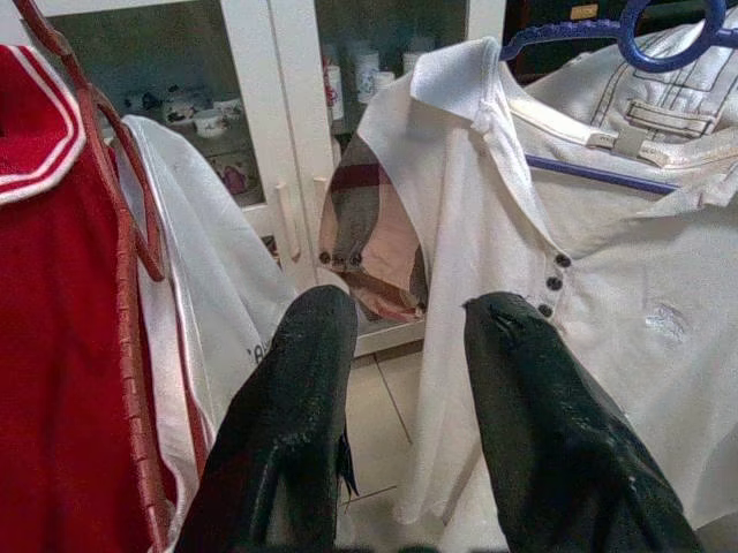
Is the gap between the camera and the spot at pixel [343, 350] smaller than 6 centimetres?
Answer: Nope.
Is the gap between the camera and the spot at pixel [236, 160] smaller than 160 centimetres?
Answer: Yep.
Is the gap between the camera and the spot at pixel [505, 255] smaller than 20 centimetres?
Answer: Nope.
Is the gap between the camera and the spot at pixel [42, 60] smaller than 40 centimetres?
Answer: Yep.
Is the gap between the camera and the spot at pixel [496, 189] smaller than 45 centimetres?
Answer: Yep.
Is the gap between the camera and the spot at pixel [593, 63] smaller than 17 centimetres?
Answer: Nope.
